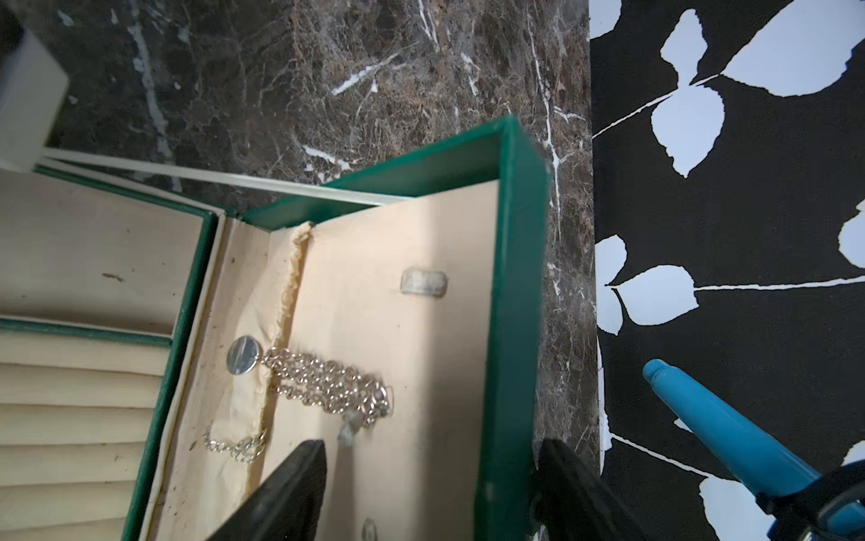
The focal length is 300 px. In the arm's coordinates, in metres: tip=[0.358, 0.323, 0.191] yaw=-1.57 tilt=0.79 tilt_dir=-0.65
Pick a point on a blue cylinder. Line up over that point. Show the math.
Blue cylinder: at (764, 465)
Going straight down, the gripper lands at: (430, 451)
Offset right in the image ≈ 0.212 m
Offset up in the image ≈ -0.037 m
Image right, in the arm's axes = (cos(yaw), sin(yaw)) = (cos(-1.57), sin(-1.57)) = (0.001, -1.000)
Image up, in the arm's axes = (-sin(yaw), cos(yaw)) = (1.000, 0.001)
Move = offset right × image right + offset up × image up = 0.212 × (0.001, -1.000) + (-0.037) × (1.000, 0.001) = (-0.037, -0.212) m
Goal = tip + move = (0.358, 0.323) + (-0.037, -0.212) = (0.321, 0.111) m
Length of the move = √((-0.037)² + (-0.212)²) = 0.215 m
Already lined up (within 0.02 m)? 0.215 ≥ 0.02, so no
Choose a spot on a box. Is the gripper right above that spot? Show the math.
Box: at (358, 309)
Going straight down, the gripper lands at: (430, 451)
Offset right in the image ≈ -0.015 m
Offset up in the image ≈ 0.042 m
Image right, in the arm's axes = (cos(yaw), sin(yaw)) = (cos(-1.57), sin(-1.57)) = (0.001, -1.000)
Image up, in the arm's axes = (-sin(yaw), cos(yaw)) = (1.000, 0.001)
Move = offset right × image right + offset up × image up = -0.015 × (0.001, -1.000) + 0.042 × (1.000, 0.001) = (0.042, 0.015) m
Goal = tip + move = (0.358, 0.323) + (0.042, 0.015) = (0.400, 0.338) m
Length of the move = √(0.042² + 0.015²) = 0.045 m
Lined up (within 0.02 m)? 0.045 ≥ 0.02, so no
